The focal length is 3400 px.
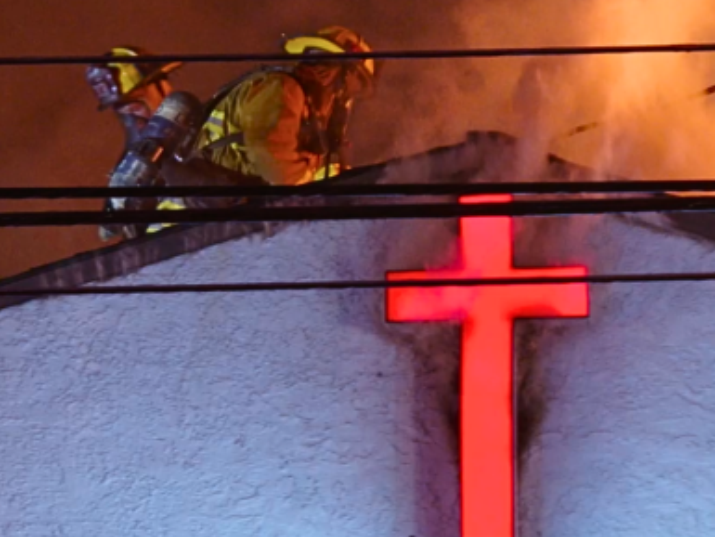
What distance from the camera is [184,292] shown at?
61.7 ft

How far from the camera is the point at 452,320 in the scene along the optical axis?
18.2 meters

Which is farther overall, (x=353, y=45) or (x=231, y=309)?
(x=353, y=45)

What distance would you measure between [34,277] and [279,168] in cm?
702

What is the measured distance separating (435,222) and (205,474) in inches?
76.3

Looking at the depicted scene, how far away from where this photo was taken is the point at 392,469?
58.8 feet

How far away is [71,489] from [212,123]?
28.5 feet

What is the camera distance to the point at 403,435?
18.0 meters

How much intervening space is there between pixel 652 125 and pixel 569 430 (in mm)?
4373

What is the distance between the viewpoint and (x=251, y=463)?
18.1 metres

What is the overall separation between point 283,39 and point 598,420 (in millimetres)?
10339

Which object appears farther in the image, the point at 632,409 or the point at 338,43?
the point at 338,43

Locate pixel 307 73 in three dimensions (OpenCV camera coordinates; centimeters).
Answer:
(-40, -156, 2728)

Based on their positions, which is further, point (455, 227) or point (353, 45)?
point (353, 45)

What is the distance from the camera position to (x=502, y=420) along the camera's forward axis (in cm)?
1762

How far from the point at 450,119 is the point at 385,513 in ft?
26.6

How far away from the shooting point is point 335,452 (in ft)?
59.2

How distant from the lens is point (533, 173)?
18955mm

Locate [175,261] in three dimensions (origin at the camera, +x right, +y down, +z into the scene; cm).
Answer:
(-101, -4, 1888)

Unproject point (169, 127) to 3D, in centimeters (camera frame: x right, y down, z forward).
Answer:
(-153, -115, 2784)

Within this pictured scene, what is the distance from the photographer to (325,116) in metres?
27.7
